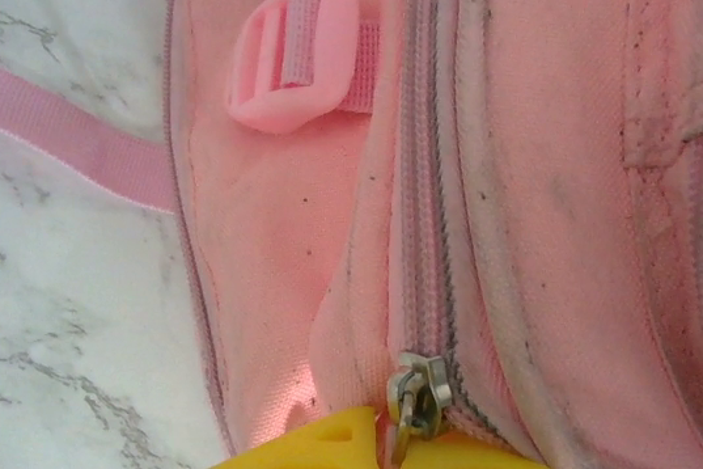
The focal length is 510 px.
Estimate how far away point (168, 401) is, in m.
0.177
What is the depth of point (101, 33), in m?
0.182
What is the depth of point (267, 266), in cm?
12.4
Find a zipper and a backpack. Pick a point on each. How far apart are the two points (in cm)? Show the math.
Zipper: at (428, 404), depth ≈ 7.8 cm
Backpack: at (481, 201), depth ≈ 8.8 cm
Difference in the image plane ≈ 3.4 cm
Depth difference = 8.8 − 7.8 = 1.0 cm
Straight-line distance = √(difference in the image plane² + depth difference²) = √(3.4² + 1.0²) = 3.5 cm
